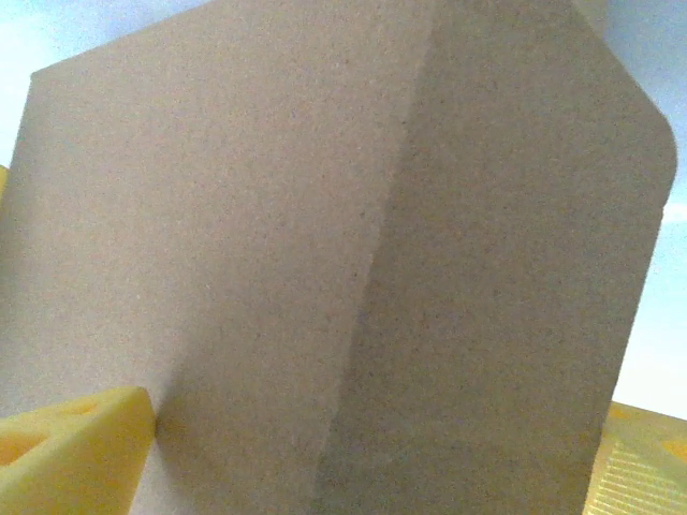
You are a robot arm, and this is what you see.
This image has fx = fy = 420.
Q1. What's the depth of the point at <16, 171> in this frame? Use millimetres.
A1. Roughly 228 millimetres from the viewpoint.

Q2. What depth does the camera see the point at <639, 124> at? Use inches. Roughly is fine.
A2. The depth is 3 inches.

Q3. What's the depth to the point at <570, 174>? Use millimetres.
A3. Estimated at 67 millimetres.

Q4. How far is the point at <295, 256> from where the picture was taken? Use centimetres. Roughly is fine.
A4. Somewhere near 7 centimetres.

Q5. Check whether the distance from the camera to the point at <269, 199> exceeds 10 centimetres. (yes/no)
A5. No.

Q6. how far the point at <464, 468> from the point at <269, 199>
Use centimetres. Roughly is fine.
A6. ~5 centimetres

